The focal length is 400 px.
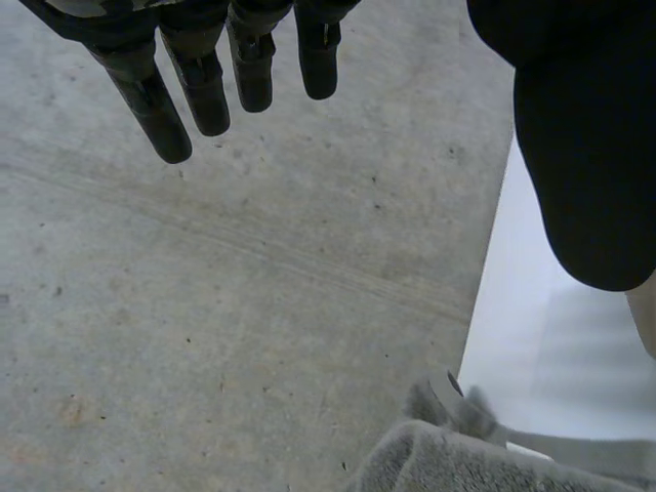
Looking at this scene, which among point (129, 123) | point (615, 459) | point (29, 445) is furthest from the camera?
point (129, 123)

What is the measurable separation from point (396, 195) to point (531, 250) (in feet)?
0.649

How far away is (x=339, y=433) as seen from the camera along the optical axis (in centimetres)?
45.7

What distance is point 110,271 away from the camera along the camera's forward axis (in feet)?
1.620

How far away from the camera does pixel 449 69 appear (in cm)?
59.3

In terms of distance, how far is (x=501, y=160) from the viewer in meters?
0.557

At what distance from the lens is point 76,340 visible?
1.544 feet

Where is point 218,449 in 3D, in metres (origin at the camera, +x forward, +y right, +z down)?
(0.447, -0.123, 0.224)

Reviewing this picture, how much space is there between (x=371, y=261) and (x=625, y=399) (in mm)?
323

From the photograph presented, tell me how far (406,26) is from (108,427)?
2.211 feet

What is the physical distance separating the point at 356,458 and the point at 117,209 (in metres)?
0.422

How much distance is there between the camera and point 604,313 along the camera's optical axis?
0.823 ft

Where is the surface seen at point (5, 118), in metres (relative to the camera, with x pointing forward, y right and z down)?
(0.541, -0.438, -0.178)

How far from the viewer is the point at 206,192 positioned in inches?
20.73

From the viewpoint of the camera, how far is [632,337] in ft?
0.724

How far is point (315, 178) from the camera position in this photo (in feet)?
1.764

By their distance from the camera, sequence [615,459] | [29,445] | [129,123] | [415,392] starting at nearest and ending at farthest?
1. [615,459]
2. [415,392]
3. [29,445]
4. [129,123]

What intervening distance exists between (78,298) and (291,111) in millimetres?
366

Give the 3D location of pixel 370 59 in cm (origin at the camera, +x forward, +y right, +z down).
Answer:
(59.1, 6.1, -28.0)

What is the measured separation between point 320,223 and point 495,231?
22.3cm

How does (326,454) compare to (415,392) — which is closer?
(415,392)

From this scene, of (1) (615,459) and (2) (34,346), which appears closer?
(1) (615,459)

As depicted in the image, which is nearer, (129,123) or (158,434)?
(158,434)
